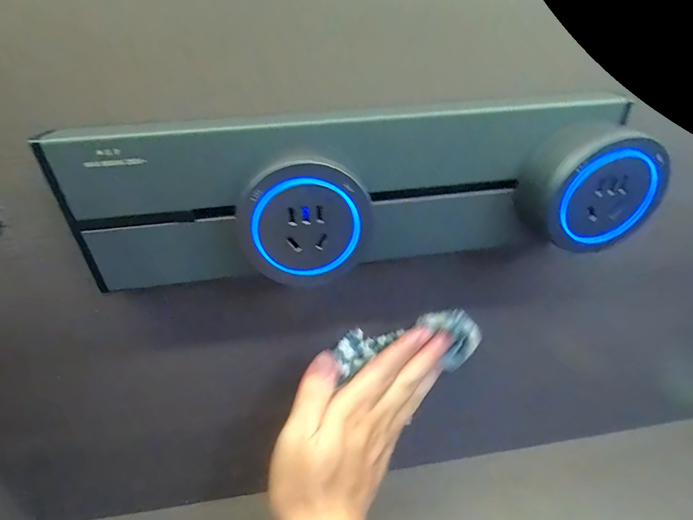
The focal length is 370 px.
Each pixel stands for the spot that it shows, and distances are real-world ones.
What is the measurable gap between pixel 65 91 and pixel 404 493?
1.251 ft

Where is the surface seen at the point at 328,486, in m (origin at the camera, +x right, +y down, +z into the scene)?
(-0.011, 0.133, 0.217)

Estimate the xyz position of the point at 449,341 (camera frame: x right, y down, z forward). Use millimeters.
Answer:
(74, 59, 268)

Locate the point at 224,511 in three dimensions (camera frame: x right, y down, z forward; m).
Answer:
(-0.113, 0.233, 0.344)

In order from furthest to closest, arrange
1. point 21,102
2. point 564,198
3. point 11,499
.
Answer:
1. point 11,499
2. point 564,198
3. point 21,102

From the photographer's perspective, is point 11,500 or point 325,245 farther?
point 11,500

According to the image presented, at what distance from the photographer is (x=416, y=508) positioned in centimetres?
33.8

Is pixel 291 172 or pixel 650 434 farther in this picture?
pixel 650 434

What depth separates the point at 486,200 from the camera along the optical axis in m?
0.217

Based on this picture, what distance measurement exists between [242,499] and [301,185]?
33.0cm

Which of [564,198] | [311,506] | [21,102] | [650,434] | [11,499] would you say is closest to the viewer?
[21,102]

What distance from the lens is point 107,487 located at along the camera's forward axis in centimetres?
32.6

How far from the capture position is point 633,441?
387mm

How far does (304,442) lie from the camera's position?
222 mm

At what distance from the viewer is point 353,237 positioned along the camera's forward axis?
0.177 metres

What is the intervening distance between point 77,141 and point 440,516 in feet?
1.281

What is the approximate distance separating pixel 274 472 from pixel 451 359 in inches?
5.61

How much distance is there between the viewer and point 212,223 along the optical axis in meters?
0.197

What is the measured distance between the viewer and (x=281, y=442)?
0.738 feet

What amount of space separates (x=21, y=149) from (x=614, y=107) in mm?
289

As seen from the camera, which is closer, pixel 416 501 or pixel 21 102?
pixel 21 102

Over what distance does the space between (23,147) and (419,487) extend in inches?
15.20

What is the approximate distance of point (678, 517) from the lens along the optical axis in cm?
33.5
